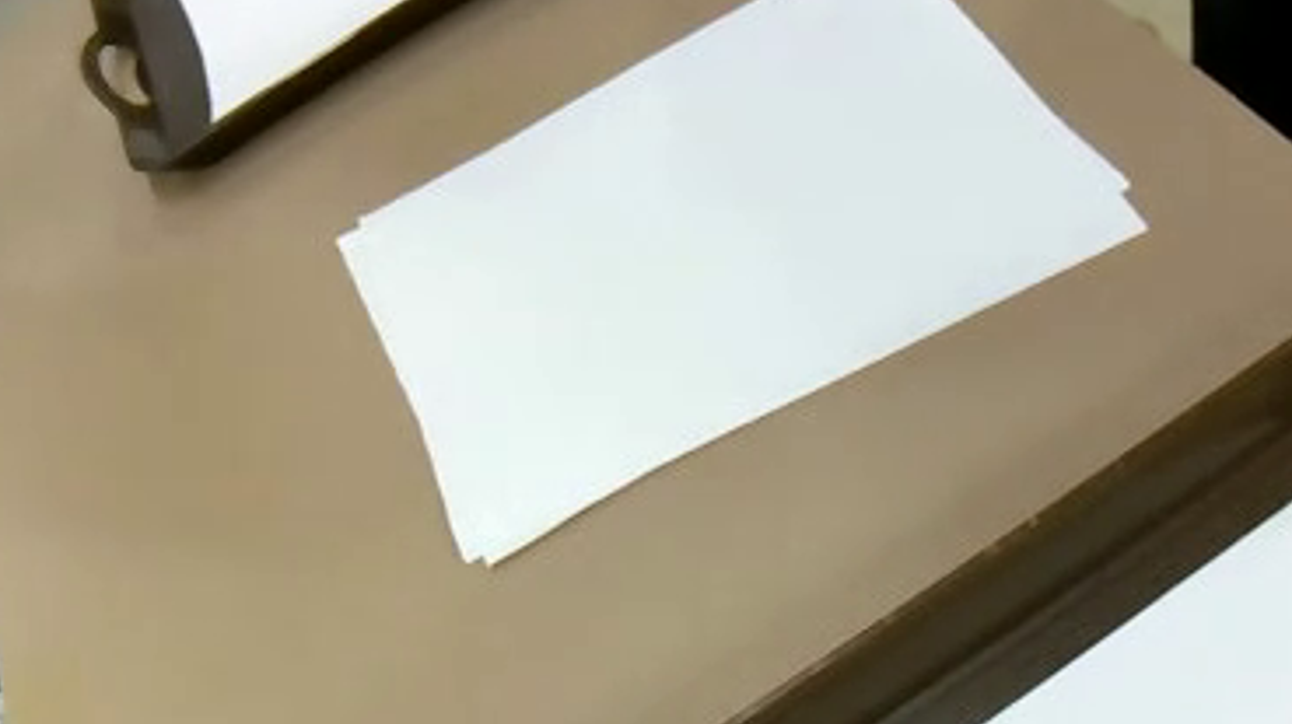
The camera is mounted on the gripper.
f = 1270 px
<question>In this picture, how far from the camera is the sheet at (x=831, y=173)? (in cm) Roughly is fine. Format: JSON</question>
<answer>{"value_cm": 52}</answer>
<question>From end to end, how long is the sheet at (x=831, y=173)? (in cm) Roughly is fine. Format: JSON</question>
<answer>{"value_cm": 30}</answer>
